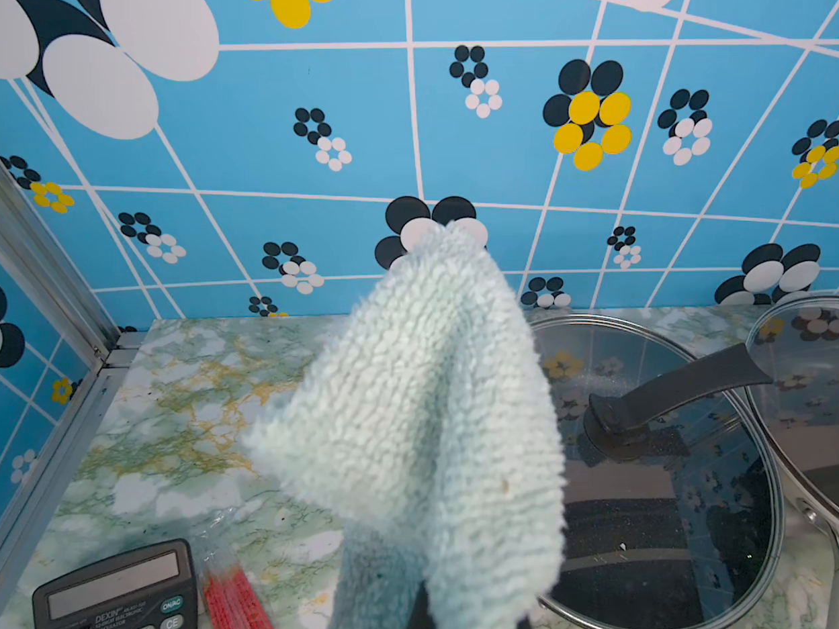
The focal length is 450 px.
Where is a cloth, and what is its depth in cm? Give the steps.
Pixel: (412, 435)
Edges: (310, 503), (561, 446)
Size in the image = √((561 − 310)² + (503 − 446)²) = 257 px
Actual size ≈ 4.7 cm
Depth = focal length × actual size ÷ size in the image = 450 × 4.7 ÷ 257 = 8.2 cm
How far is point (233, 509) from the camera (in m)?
0.468
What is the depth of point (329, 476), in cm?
8.2
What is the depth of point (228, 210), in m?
0.532
